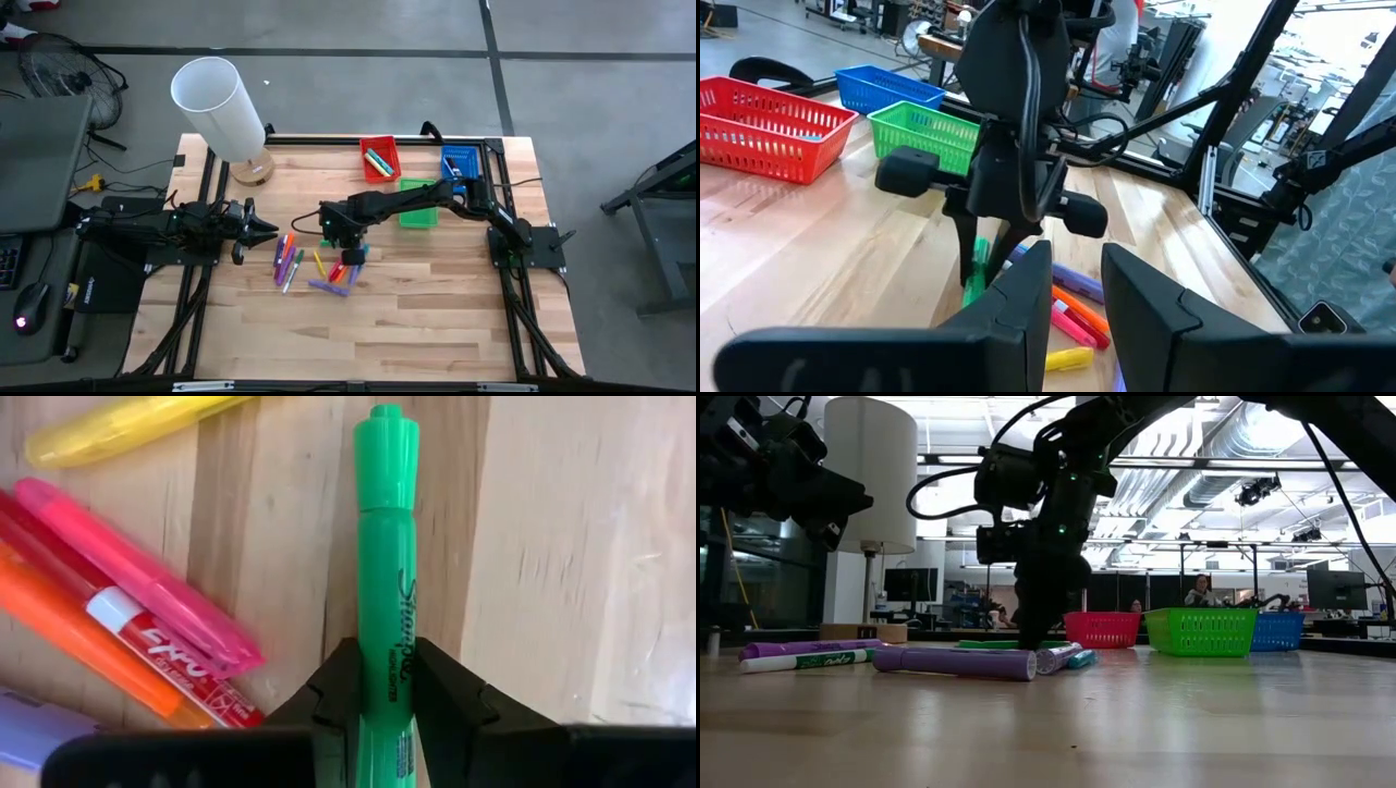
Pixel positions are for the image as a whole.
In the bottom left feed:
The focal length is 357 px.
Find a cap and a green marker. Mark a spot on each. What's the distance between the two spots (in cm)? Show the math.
Cap: pixel (387, 451), depth ≈ 8.2 cm
Green marker: pixel (387, 537), depth ≈ 8.3 cm
Difference in the image plane ≈ 2.0 cm
Depth difference = 8.3 - 8.2 = 0.1 cm
Total distance = √(difference in the image plane² + depth difference²) = √(2.0² + 0.1²) = 2.0 cm
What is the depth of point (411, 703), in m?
0.090
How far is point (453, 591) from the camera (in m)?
0.097
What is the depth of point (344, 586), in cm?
9.8
